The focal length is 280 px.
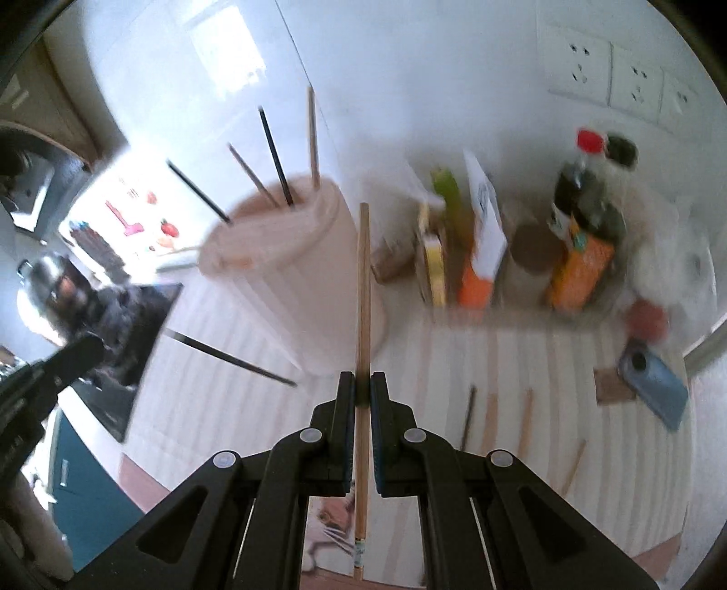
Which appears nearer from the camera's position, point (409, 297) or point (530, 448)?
point (530, 448)

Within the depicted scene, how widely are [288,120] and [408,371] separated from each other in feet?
1.118

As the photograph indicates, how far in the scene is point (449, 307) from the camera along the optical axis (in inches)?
14.07

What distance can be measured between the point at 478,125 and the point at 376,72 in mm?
125

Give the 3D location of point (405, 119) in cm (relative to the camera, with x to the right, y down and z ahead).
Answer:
(3.3, -20.8, 25.9)

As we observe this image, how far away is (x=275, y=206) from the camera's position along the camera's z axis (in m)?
0.253

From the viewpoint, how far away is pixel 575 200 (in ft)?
0.726

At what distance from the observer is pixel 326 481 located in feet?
0.203

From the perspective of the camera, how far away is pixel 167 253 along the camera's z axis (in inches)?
20.43

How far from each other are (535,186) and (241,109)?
0.386 m

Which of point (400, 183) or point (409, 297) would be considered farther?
point (409, 297)

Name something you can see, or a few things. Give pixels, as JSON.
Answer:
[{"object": "wooden chopstick", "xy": [364, 295]}, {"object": "blue phone", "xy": [654, 386]}]

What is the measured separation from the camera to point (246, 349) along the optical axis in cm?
38.5

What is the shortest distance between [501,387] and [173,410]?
498 millimetres

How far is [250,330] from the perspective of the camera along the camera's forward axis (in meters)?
0.402

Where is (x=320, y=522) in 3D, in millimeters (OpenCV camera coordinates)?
(-63, 241, 240)

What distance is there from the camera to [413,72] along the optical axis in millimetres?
210

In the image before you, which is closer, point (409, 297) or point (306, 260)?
point (306, 260)
